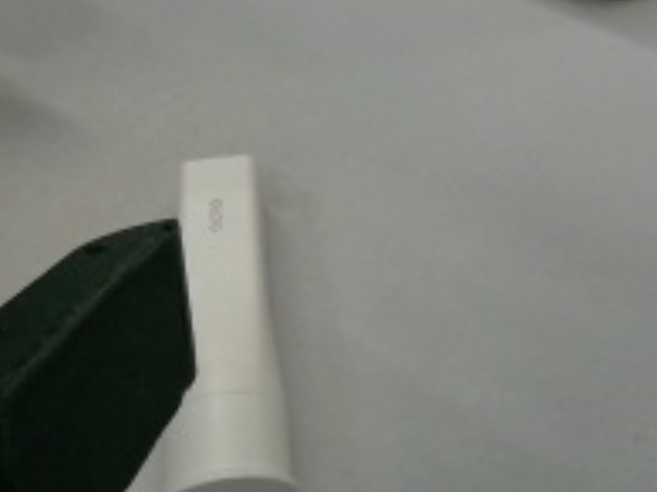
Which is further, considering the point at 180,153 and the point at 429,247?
the point at 180,153

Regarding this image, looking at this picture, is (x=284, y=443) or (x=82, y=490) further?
(x=284, y=443)

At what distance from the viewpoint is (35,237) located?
20.7 cm

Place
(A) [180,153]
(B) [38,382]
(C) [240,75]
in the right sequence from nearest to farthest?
(B) [38,382] → (A) [180,153] → (C) [240,75]

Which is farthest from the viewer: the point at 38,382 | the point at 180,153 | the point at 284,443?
the point at 180,153

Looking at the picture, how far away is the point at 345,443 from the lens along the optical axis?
0.165 meters

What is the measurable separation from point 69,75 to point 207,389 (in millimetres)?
138

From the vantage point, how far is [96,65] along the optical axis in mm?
250

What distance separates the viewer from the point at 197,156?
8.75 inches

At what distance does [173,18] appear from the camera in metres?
0.265

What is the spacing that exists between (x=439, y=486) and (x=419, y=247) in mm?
64

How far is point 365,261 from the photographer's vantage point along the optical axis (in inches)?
7.66

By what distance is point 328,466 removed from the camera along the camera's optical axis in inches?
6.38

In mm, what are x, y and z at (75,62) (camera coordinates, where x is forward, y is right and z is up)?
(252, -81, 60)

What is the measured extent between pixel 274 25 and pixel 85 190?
89mm

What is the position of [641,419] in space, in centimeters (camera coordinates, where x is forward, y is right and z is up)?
(16.1, 7.2, -4.0)

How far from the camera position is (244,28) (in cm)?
25.9

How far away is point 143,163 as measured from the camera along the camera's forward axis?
0.222 m

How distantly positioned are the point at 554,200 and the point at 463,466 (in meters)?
0.082

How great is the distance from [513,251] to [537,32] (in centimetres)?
10.0

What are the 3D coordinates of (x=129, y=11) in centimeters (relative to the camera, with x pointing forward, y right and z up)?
(26.8, -6.9, 8.3)

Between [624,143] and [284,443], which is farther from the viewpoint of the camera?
[624,143]

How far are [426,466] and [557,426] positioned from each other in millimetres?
31
